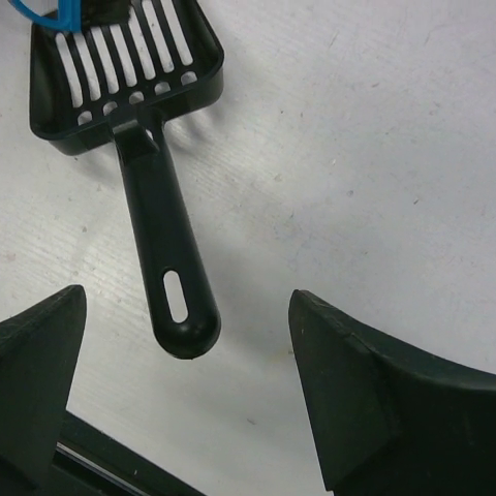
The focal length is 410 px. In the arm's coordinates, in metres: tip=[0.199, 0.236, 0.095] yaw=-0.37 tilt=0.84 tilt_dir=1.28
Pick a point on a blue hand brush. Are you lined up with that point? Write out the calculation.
Blue hand brush: at (74, 16)
Spot straight below the gripper: (187, 297)
Gap right in the image ≈ -0.077 m
Gap up in the image ≈ 0.150 m
Image right, in the arm's axes = (cos(yaw), sin(yaw)) = (cos(-0.37), sin(-0.37)) = (0.932, -0.362)
Image up, in the arm's axes = (-sin(yaw), cos(yaw)) = (0.362, 0.932)
Move = gap right × image right + gap up × image up = -0.077 × (0.932, -0.362) + 0.150 × (0.362, 0.932) = (-0.017, 0.168) m
Goal = tip + move = (0.199, 0.236) + (-0.017, 0.168) = (0.182, 0.404) m
Length of the move = √((-0.017)² + 0.168²) = 0.169 m
Lined up (within 0.02 m)? 0.169 ≥ 0.02, so no
